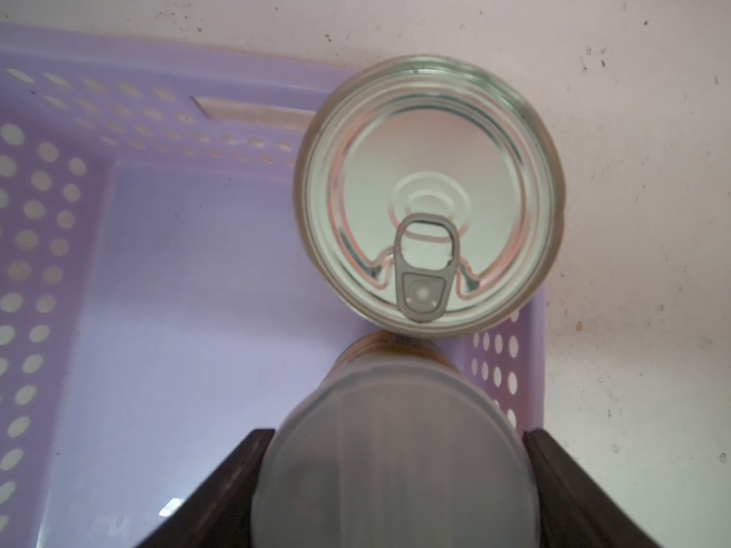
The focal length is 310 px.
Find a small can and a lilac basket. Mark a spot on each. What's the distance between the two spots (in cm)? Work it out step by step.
Small can: at (430, 183), depth ~ 10.2 cm
Lilac basket: at (165, 320), depth ~ 19.2 cm
Gap across the image ~ 16.7 cm
Depth gap = 19.2 - 10.2 = 9.0 cm
Straight-line distance = sqrt(gap across the image**2 + depth gap**2) = sqrt(16.7**2 + 9.0**2) = 19.0 cm
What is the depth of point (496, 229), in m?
0.102
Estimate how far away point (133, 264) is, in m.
0.194
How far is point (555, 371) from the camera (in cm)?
20.9
